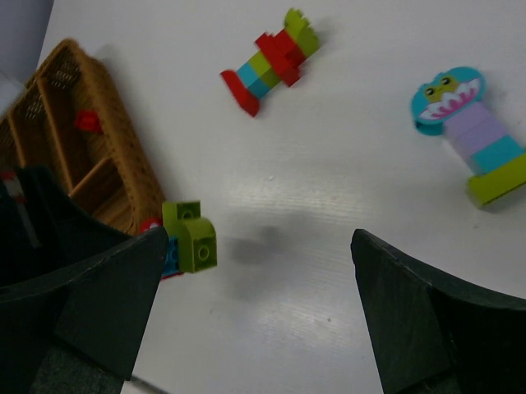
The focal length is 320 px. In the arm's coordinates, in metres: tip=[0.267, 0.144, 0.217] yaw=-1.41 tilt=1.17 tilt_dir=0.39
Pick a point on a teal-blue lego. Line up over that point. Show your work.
Teal-blue lego: at (505, 149)
Going straight down, the gripper lands at: (359, 255)
Error right in the image ≈ 0.128 m
Error up in the image ≈ 0.078 m
Image right, in the arm's axes = (cos(yaw), sin(yaw)) = (cos(-1.41), sin(-1.41)) = (0.160, -0.987)
Image up, in the arm's axes = (-sin(yaw), cos(yaw)) = (0.987, 0.160)
Move = error right × image right + error up × image up = 0.128 × (0.160, -0.987) + 0.078 × (0.987, 0.160) = (0.097, -0.114) m
Goal = tip + move = (0.267, 0.144) + (0.097, -0.114) = (0.364, 0.030) m
Distance to move = √(0.097² + (-0.114)²) = 0.150 m
Lined up already (within 0.02 m)? 0.150 ≥ 0.02, so no
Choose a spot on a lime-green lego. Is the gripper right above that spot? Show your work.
Lime-green lego: at (298, 28)
Going straight down, the gripper lands at: (359, 255)
Error right in the image ≈ -0.039 m
Error up in the image ≈ 0.243 m
Image right, in the arm's axes = (cos(yaw), sin(yaw)) = (cos(-1.41), sin(-1.41)) = (0.160, -0.987)
Image up, in the arm's axes = (-sin(yaw), cos(yaw)) = (0.987, 0.160)
Move = error right × image right + error up × image up = -0.039 × (0.160, -0.987) + 0.243 × (0.987, 0.160) = (0.234, 0.077) m
Goal = tip + move = (0.267, 0.144) + (0.234, 0.077) = (0.501, 0.221) m
Distance to move = √(0.234² + 0.077²) = 0.246 m
Lined up (within 0.02 m)? 0.246 ≥ 0.02, so no
